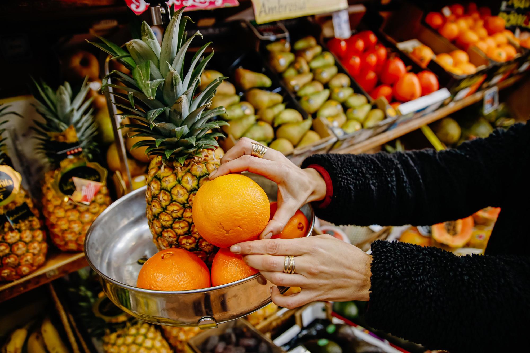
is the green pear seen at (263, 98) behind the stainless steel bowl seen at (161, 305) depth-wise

Yes.

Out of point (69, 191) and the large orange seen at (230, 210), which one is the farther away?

Point (69, 191) lies farther out.

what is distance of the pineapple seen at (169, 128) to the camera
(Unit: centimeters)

It's roughly 50.2 cm from the lens.

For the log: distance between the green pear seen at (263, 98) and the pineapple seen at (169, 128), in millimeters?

575 mm or so.

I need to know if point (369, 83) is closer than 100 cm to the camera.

No.

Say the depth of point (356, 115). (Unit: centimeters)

Maybe 113.8 cm.

